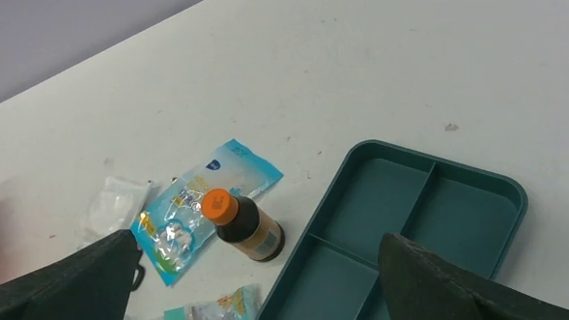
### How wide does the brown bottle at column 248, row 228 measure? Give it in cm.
4.0 centimetres

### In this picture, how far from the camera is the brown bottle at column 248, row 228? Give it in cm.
36.6 centimetres

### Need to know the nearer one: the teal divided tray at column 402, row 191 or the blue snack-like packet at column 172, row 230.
The teal divided tray

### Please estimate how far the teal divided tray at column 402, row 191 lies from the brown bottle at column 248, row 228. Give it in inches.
5.8 inches

